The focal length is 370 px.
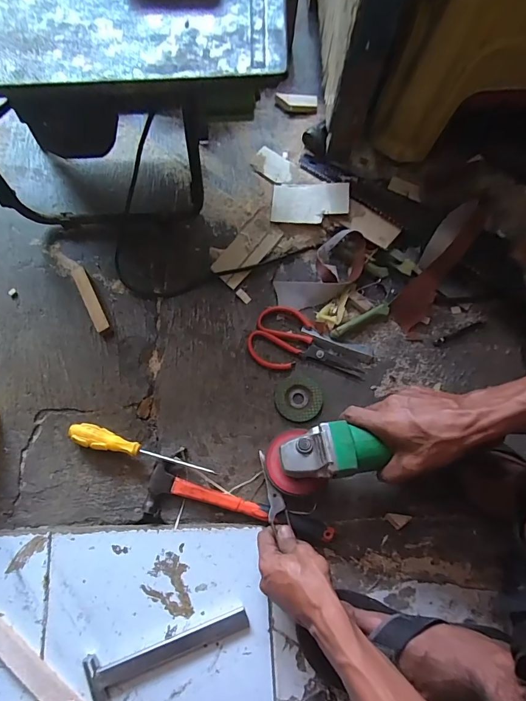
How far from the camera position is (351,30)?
0.532 metres

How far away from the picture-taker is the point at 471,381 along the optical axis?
590 millimetres

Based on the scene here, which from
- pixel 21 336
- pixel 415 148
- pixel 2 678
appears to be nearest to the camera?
pixel 2 678

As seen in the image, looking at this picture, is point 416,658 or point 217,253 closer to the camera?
point 416,658

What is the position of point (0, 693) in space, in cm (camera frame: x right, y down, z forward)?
(-32.8, 43.3, 37.2)

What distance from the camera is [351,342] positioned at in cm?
59.4

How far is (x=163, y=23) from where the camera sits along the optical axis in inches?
16.94

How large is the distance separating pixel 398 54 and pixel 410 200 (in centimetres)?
19.0

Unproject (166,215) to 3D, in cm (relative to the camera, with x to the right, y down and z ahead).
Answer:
(-16.2, -20.2, 61.5)

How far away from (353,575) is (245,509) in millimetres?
169

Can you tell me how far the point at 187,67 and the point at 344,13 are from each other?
0.267 m

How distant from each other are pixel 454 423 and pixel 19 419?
567 mm

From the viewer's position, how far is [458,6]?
1.987 ft

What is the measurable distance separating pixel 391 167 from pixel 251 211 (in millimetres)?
247

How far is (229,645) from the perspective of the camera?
0.426 meters

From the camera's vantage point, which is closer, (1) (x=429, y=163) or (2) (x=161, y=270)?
(2) (x=161, y=270)

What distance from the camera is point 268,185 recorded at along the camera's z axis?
0.669 m

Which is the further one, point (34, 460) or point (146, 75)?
point (34, 460)

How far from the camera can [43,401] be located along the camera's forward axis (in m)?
0.517

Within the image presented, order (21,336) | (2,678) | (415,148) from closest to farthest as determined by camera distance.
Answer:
1. (2,678)
2. (21,336)
3. (415,148)

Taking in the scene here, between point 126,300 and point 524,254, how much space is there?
60.6cm

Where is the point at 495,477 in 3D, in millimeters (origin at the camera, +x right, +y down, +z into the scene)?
(268, 159, 460)

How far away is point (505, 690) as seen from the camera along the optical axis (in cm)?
32.8
